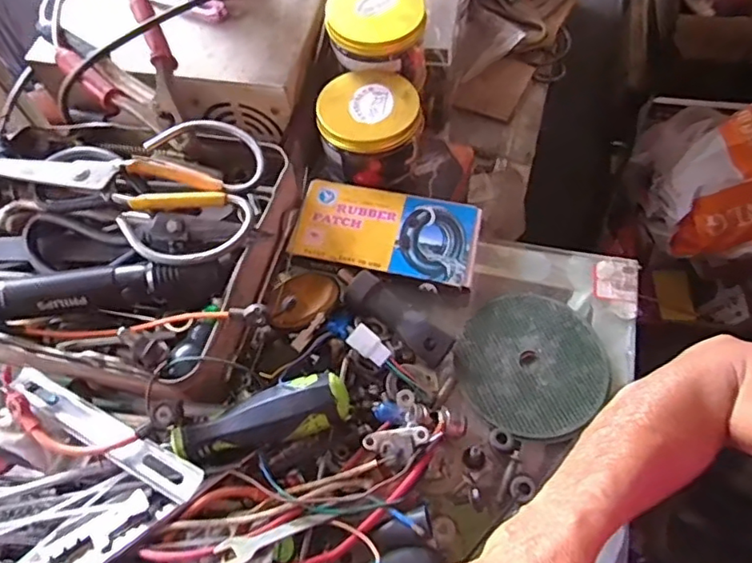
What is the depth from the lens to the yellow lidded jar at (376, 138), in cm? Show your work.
Edges: (372, 69), (372, 188)
Real span parallel to the image plane: about 9.9 cm
Span in pixels = 188 - 69 = 119 px
Focal length: about 570 px
Depth = focal length * real span / span in pixels = 570 * 9.9 / 119 = 47.4 cm
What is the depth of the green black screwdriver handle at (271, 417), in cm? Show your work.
Edges: (170, 446), (348, 393)
Real span parallel to the image plane: about 11.3 cm
Span in pixels = sqrt((348 - 170)^2 + (446 - 393)^2) = 186 px
Depth = focal length * real span / span in pixels = 570 * 11.3 / 186 = 34.6 cm
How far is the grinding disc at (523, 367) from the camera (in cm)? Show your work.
Edges: (454, 368), (611, 368)
Real span parallel to the image plane: about 11.0 cm
Span in pixels = 611 - 454 = 157 px
Depth = focal length * real span / span in pixels = 570 * 11.0 / 157 = 39.9 cm
